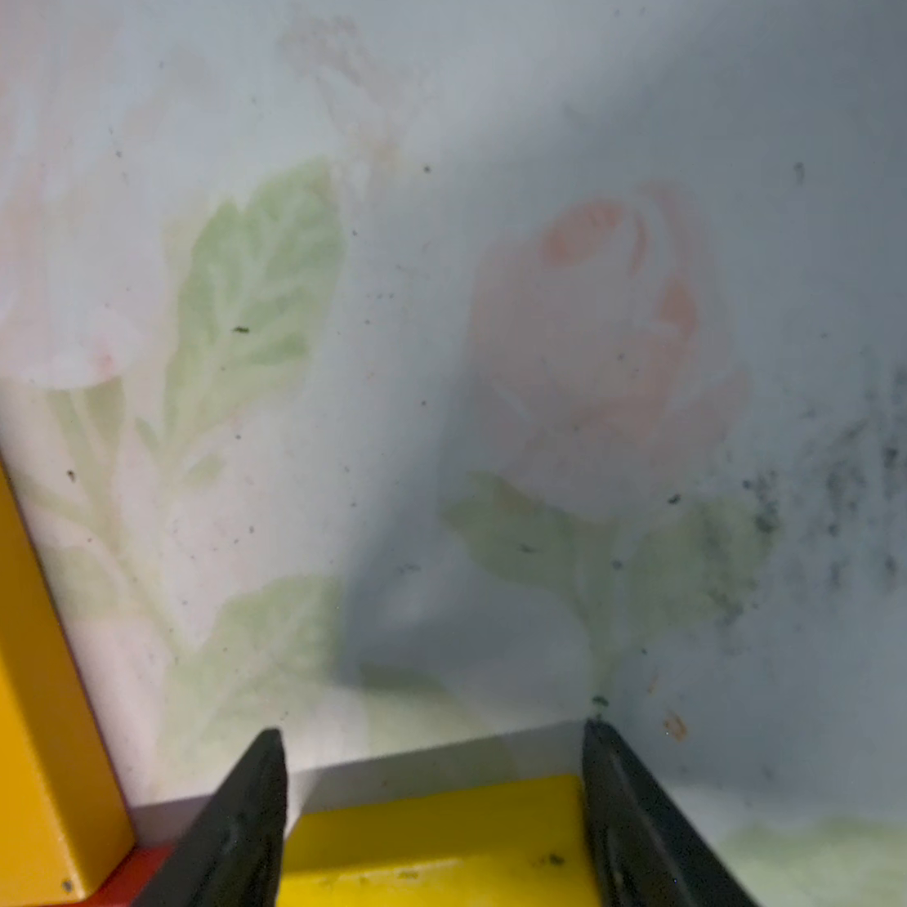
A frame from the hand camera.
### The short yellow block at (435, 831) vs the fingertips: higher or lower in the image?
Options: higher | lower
lower

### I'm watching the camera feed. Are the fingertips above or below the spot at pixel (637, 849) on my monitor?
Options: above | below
above

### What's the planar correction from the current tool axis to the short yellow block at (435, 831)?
left by 0.1 cm, down by 1.6 cm

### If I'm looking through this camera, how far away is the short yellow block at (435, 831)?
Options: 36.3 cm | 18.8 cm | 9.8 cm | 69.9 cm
9.8 cm

